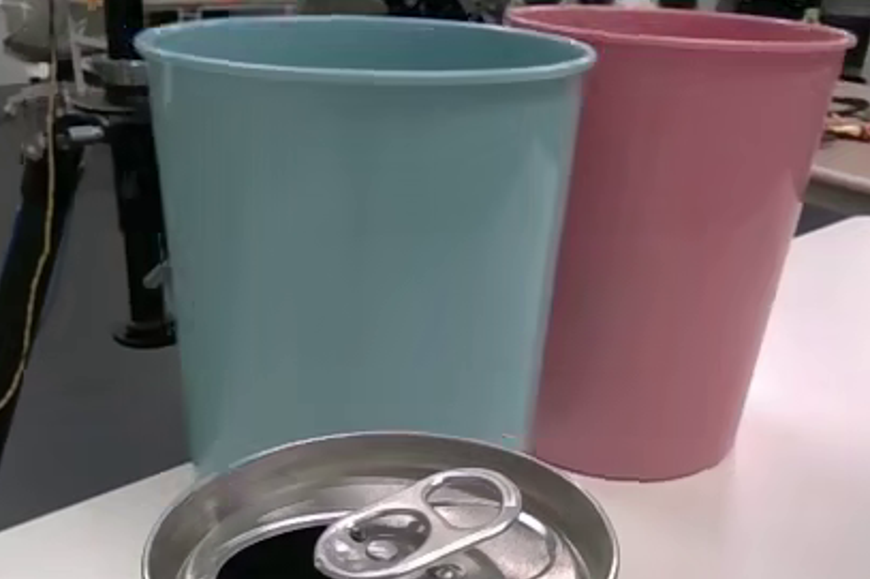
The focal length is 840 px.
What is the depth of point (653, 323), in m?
0.403
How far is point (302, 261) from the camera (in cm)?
26.2
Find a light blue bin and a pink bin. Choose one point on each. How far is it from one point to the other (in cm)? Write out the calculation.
Light blue bin: pixel (364, 244), depth ≈ 25.9 cm
Pink bin: pixel (682, 231), depth ≈ 37.8 cm
Gap in the image plane ≈ 14.1 cm
Depth gap = 37.8 - 25.9 = 11.9 cm
Straight-line distance = √(gap in the image plane² + depth gap²) = √(14.1² + 11.9²) = 18.5 cm
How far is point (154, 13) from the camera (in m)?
4.542
